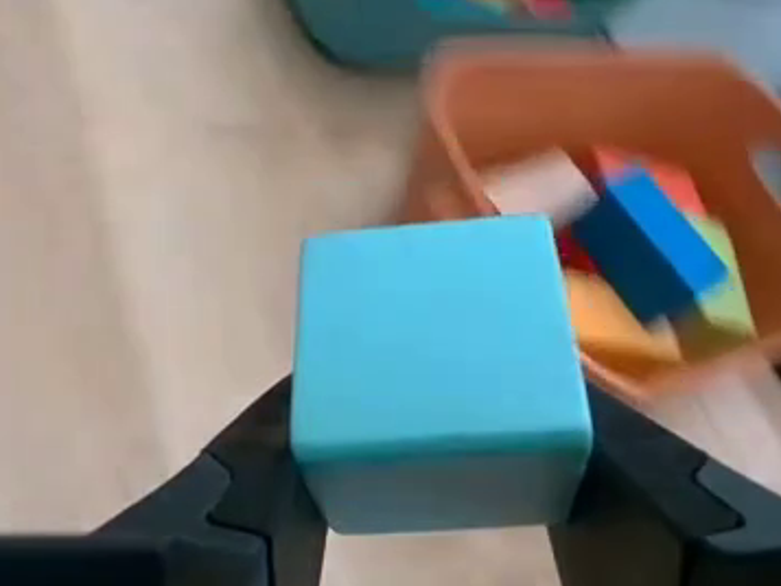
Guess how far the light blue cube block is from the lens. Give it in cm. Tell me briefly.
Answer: Roughly 8.0 cm.
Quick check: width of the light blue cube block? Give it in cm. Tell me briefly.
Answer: About 3.2 cm across.
